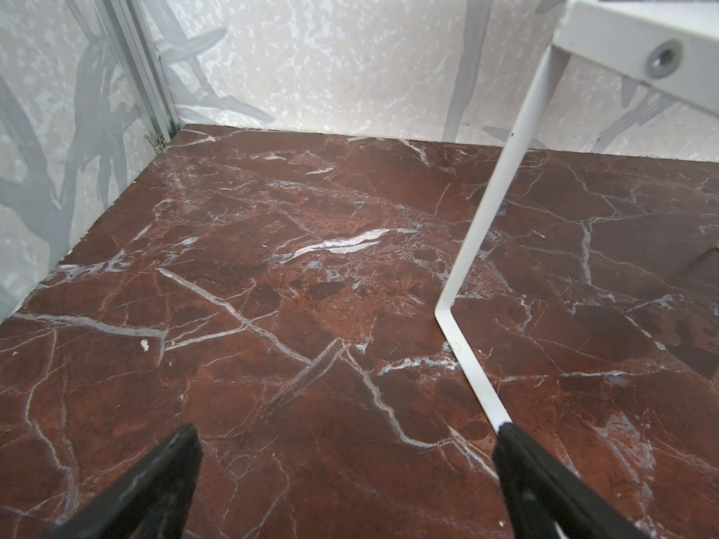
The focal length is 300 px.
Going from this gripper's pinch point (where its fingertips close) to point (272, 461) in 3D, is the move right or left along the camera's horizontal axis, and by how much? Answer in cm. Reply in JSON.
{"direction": "left", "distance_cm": 4.0}

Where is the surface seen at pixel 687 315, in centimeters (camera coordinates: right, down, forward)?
(24.4, 3.2, 23.5)

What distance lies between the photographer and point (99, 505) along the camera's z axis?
6.1cm

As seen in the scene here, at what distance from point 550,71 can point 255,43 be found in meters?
0.362

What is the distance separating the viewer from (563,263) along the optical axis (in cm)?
26.2

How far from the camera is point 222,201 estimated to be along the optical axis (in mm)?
285

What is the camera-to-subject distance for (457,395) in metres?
0.183

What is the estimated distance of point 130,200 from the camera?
0.277 meters

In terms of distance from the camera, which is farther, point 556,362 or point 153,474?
point 556,362

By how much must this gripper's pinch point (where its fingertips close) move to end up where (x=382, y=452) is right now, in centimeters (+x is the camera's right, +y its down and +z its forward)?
(1.6, 4.0, 6.6)

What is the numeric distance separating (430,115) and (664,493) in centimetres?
39.2

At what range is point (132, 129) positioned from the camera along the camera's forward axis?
0.368 m

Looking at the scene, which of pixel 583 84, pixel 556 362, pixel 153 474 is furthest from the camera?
pixel 583 84

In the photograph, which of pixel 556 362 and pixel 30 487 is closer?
pixel 30 487

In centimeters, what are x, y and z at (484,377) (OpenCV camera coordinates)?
(7.7, 6.3, 19.1)

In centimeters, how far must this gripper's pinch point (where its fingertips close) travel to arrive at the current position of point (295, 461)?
7.9

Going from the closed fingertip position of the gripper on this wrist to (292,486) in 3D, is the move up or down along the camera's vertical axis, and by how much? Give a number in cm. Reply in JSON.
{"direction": "down", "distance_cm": 4.9}

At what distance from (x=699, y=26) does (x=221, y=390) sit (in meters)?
0.226

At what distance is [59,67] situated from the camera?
0.901 feet

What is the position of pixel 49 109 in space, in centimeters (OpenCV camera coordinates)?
(-28.9, -13.9, 26.8)

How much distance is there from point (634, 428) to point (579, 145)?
37.8 cm

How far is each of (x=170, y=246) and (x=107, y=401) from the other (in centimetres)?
11.7

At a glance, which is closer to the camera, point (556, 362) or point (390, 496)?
point (390, 496)

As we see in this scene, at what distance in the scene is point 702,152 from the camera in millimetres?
429

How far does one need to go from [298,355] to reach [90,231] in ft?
0.698

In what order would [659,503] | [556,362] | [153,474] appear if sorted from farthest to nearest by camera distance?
[556,362]
[659,503]
[153,474]

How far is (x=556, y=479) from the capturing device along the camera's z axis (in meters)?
0.071
